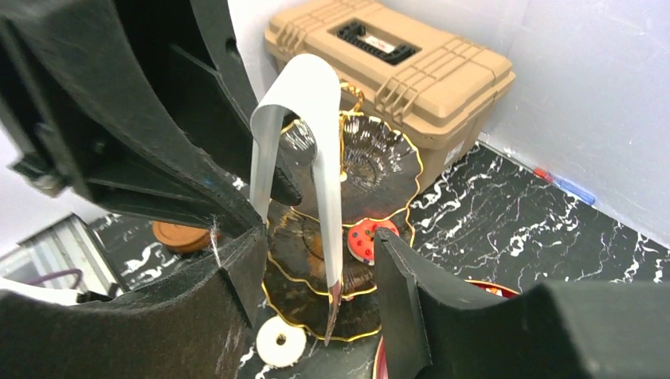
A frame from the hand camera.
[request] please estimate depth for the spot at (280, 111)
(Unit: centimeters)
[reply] approx. 10.0 centimeters
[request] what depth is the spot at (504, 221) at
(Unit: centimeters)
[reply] approx. 63.3 centimeters
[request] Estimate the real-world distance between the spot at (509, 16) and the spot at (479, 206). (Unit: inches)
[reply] approx. 13.7 inches
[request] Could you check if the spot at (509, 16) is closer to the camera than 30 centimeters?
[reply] no
